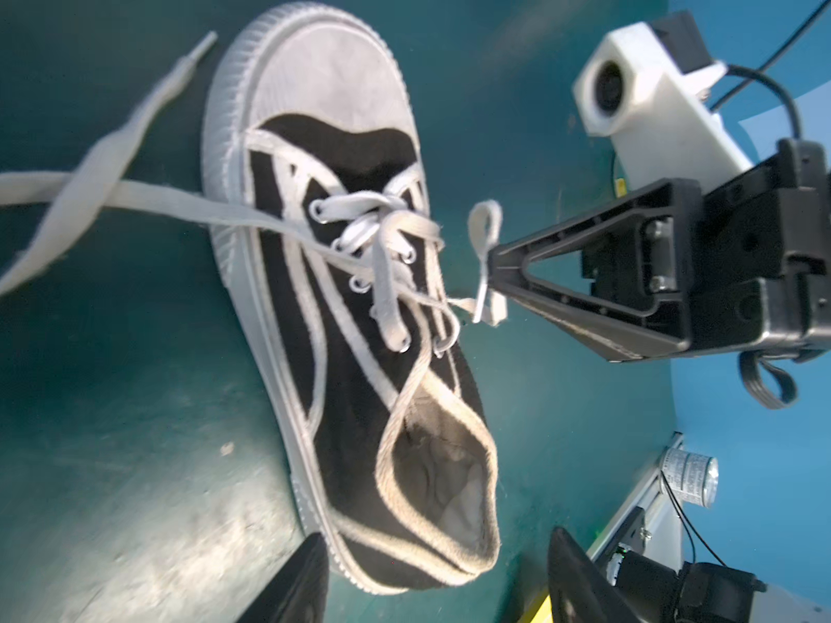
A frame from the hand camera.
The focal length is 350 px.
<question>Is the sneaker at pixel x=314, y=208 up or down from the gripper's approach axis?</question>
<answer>up</answer>
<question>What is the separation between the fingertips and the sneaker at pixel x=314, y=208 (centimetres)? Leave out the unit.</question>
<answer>11.3</answer>
